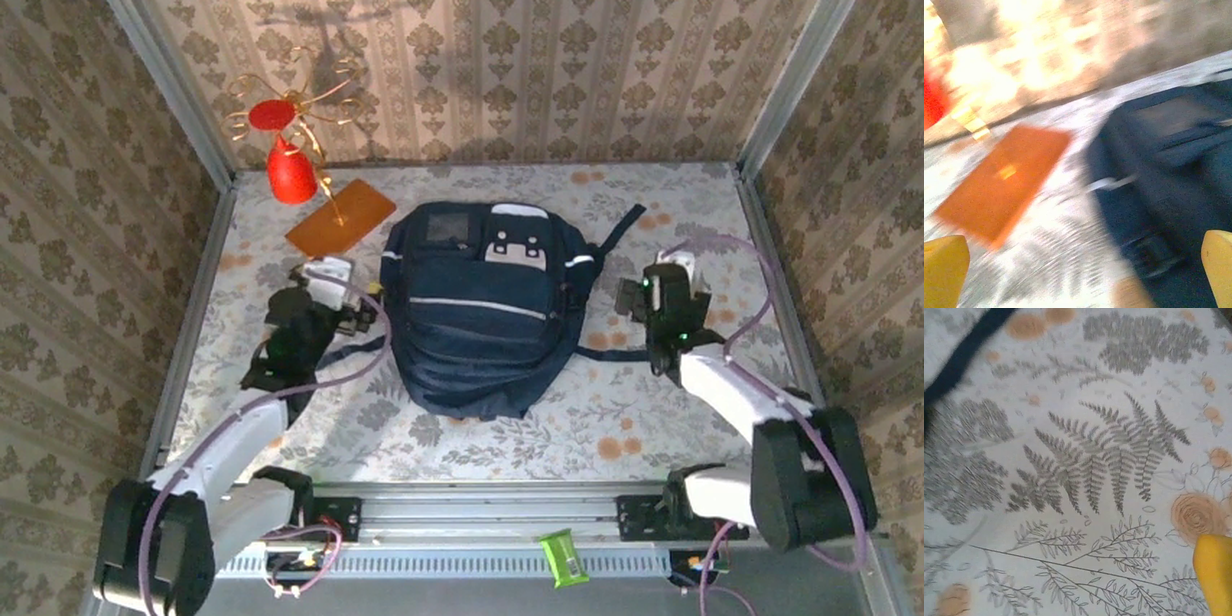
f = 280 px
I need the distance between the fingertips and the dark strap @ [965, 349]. 23.5 cm
